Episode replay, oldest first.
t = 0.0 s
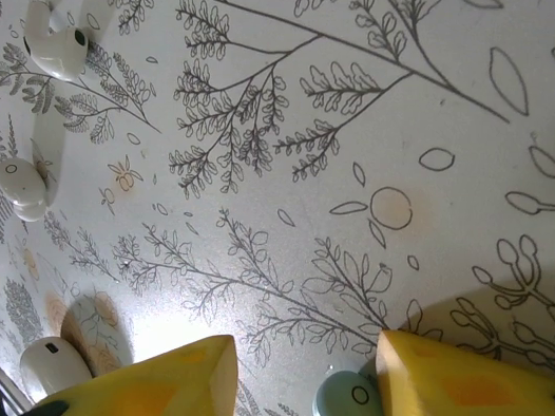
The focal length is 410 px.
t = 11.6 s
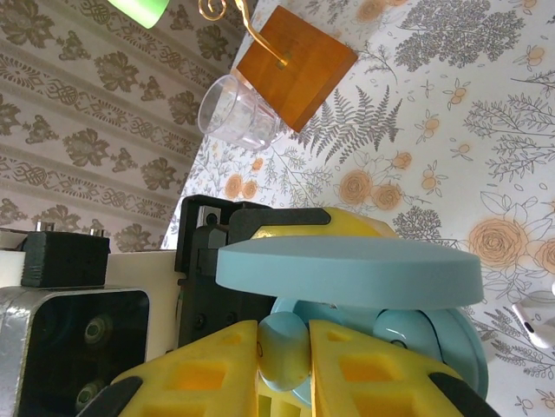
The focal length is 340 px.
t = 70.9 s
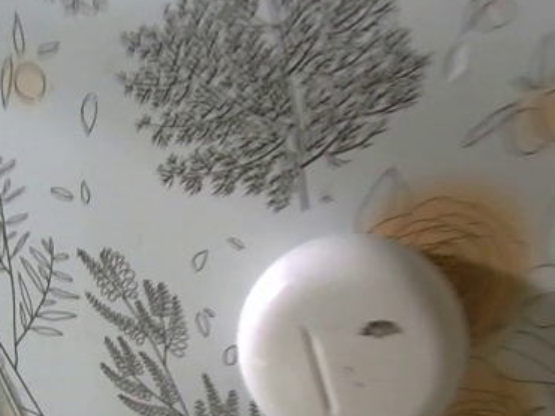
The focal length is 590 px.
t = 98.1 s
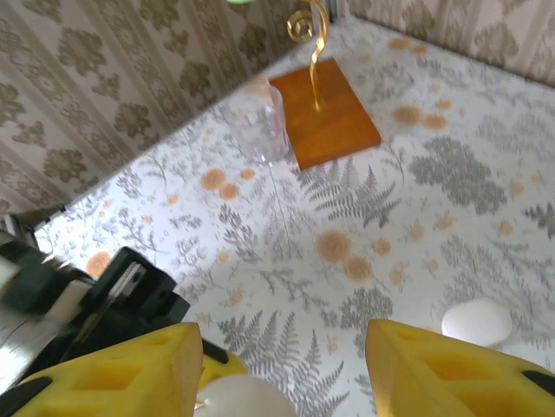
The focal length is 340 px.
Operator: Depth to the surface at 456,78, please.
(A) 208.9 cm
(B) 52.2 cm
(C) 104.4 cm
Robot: B
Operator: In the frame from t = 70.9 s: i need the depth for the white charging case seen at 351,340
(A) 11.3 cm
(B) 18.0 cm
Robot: A
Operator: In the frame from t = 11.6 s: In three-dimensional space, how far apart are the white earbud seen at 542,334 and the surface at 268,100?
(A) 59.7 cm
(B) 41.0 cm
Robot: B
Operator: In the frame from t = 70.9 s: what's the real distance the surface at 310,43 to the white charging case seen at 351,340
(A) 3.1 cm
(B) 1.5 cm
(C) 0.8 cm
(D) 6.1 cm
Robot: D
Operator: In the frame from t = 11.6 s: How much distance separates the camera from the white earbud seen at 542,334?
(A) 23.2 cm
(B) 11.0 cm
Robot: A
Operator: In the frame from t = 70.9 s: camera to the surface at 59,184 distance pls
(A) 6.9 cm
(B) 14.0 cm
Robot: B
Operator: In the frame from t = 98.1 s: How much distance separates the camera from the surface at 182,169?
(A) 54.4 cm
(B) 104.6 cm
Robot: A
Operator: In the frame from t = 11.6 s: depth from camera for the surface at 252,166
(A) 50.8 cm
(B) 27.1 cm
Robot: A
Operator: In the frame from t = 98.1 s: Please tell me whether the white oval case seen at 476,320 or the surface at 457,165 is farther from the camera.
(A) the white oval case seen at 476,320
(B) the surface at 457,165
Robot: B
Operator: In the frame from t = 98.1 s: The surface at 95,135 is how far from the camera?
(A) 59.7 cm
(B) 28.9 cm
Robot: A
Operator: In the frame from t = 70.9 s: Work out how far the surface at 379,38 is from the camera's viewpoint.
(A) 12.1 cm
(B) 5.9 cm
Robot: A
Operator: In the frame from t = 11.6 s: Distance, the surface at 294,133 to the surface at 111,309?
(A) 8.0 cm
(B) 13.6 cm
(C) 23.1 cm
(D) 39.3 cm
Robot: D
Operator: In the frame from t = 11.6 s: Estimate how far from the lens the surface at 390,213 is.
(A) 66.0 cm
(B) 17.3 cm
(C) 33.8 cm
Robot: C
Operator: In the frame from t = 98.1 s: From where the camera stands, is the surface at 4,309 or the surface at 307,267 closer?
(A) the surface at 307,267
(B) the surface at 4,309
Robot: B
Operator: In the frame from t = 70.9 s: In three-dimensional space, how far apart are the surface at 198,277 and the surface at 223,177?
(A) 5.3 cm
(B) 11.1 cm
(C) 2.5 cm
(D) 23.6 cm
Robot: C
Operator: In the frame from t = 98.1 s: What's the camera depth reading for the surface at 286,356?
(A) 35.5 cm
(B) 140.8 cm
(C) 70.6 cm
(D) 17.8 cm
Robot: A
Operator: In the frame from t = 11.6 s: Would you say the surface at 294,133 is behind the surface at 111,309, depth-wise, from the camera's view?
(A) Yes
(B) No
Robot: A
